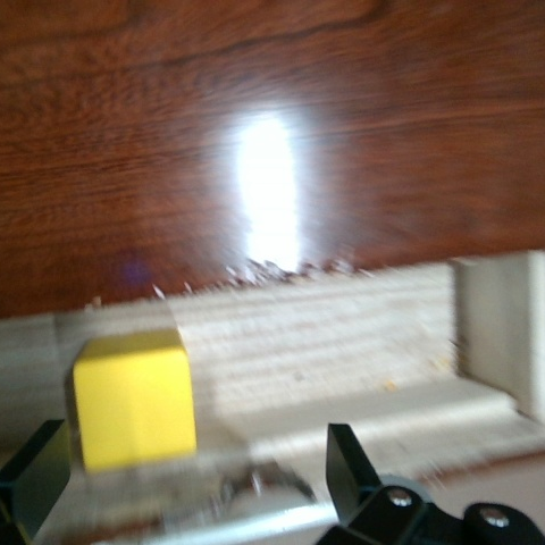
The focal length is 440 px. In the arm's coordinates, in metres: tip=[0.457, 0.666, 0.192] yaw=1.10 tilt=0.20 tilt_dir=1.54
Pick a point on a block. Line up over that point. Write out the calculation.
Block: pixel (133, 388)
Where the gripper would land: (191, 403)
Error right in the picture ≈ -0.026 m
Error up in the picture ≈ 0.008 m
Picture right, in the arm's axes = (cos(yaw), sin(yaw)) = (cos(1.10), sin(1.10)) = (0.454, 0.891)
Picture up, in the arm's axes = (-sin(yaw), cos(yaw)) = (-0.891, 0.454)
Move = error right * picture right + error up * picture up = -0.026 * (0.454, 0.891) + 0.008 * (-0.891, 0.454) = (-0.019, -0.020) m
New position = tip + move = (0.457, 0.666) + (-0.019, -0.020) = (0.438, 0.646) m
Length of the move = sqrt((-0.019)^2 + (-0.020)^2) = 0.028 m
Already lined up (within 0.02 m)? 0.028 >= 0.02, so no
